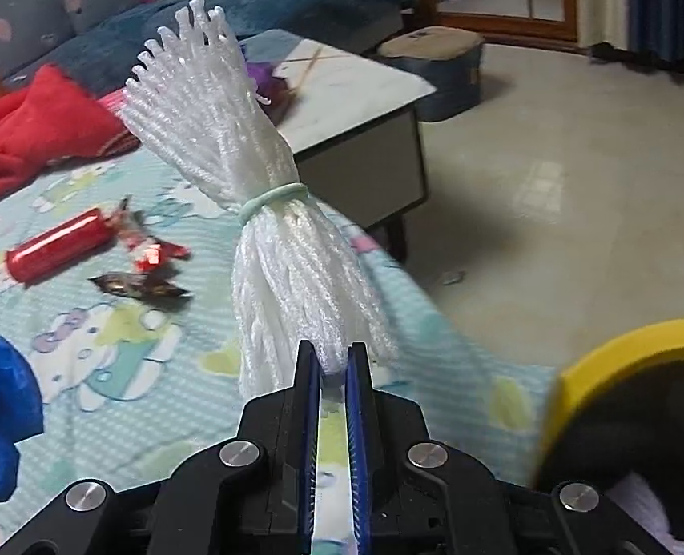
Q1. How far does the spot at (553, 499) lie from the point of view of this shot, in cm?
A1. 7.0 cm

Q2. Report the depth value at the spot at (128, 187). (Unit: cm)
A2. 43.2 cm

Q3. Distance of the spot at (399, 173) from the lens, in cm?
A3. 89.6 cm

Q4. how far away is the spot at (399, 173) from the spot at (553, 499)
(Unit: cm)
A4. 86.0 cm

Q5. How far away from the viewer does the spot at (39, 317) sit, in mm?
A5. 318 mm

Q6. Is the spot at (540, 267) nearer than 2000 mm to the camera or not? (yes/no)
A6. yes

